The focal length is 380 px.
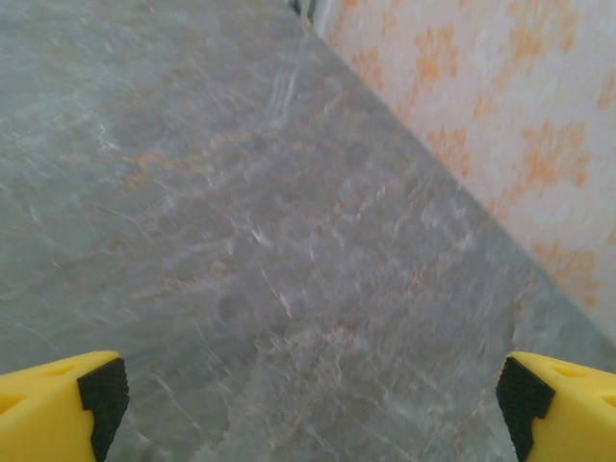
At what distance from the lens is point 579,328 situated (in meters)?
0.22

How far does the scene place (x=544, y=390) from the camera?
0.252 feet

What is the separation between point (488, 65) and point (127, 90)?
0.879 ft

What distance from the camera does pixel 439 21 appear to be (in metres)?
0.32

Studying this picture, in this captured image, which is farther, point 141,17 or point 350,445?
point 141,17

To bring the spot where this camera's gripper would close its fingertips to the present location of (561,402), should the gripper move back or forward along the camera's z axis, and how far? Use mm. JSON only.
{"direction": "back", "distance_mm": 22}

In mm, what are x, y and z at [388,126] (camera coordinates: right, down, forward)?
(62, -82, 306)

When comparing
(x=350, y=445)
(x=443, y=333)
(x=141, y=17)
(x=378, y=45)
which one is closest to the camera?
(x=350, y=445)

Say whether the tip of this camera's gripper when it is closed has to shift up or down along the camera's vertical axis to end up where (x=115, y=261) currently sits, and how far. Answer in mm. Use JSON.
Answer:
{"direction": "up", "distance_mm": 20}

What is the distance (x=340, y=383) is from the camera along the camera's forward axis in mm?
165

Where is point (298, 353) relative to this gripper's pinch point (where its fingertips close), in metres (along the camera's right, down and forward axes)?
(-0.006, 0.021, 0.075)

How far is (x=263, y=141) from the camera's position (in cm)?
25.2

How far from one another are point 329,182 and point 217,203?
75 mm

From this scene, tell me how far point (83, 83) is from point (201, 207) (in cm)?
12.5

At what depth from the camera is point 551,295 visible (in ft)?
0.77

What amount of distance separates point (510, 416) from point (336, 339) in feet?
0.31

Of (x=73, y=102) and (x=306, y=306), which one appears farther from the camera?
(x=73, y=102)

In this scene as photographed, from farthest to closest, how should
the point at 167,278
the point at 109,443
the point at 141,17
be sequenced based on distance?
the point at 141,17, the point at 167,278, the point at 109,443

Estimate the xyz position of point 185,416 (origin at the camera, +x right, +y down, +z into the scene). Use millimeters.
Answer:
(-48, 71, 141)

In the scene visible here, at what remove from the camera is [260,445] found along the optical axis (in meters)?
0.14

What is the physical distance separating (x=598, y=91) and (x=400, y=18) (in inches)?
7.34

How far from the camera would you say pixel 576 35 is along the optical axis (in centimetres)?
24.7

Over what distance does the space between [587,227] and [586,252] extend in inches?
0.74

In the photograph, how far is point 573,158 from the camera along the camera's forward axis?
0.27m

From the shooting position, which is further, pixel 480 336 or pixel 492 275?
pixel 492 275

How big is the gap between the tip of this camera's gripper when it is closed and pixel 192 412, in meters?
0.08

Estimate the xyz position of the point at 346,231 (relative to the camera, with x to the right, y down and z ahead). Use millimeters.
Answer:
(20, 2, 221)
